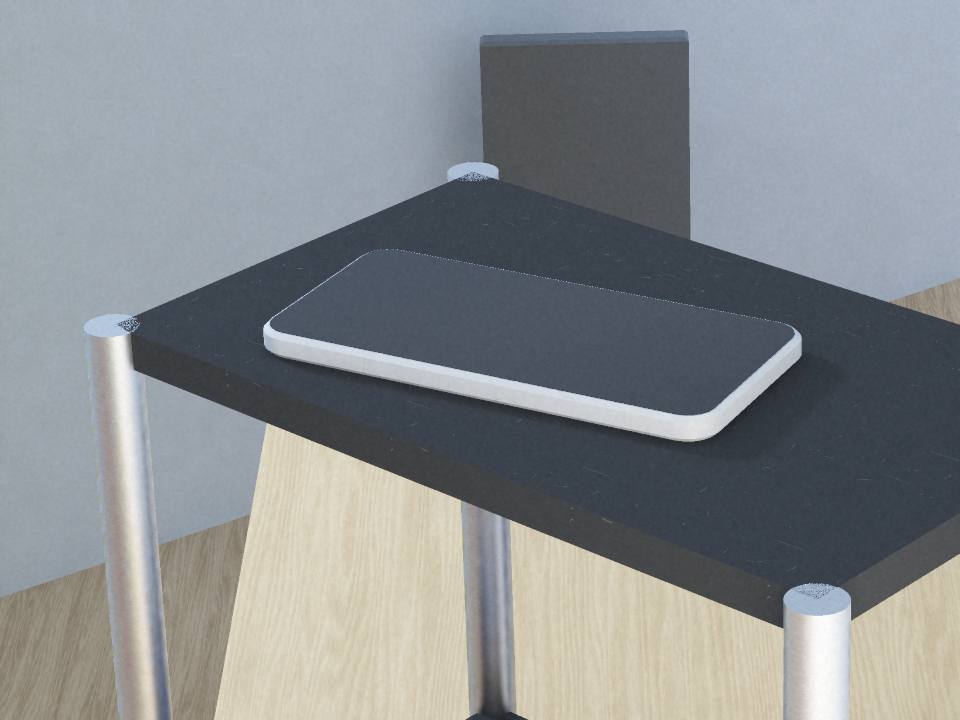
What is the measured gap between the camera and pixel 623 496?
94.6 centimetres

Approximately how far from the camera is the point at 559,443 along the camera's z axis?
3.207 ft

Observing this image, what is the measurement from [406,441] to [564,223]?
0.17 metres

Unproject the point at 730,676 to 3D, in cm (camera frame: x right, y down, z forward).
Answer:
(12.6, 15.9, 171.4)

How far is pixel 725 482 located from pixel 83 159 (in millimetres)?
2728

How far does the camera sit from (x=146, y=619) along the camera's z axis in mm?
1098

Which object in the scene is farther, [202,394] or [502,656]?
[502,656]

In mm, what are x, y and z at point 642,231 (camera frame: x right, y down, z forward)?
(53, -42, 1118)

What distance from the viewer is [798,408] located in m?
0.99

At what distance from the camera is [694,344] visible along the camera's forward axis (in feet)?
3.33

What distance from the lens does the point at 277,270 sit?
109.8cm

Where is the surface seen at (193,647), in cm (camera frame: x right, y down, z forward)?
(-30.5, 30.6, 363.6)

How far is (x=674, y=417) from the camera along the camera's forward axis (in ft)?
3.19

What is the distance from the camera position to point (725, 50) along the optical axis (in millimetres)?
4091

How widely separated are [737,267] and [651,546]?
0.604 ft

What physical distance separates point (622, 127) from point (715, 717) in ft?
7.17

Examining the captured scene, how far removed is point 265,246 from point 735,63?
667 mm

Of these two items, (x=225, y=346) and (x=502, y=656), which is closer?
(x=225, y=346)

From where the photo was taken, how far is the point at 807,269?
4.29 metres

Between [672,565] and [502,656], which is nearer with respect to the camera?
[672,565]

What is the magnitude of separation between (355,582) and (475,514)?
60.7cm

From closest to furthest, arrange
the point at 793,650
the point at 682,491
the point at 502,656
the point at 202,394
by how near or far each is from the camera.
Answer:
the point at 793,650 < the point at 682,491 < the point at 202,394 < the point at 502,656

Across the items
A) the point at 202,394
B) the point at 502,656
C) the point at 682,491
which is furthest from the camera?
the point at 502,656
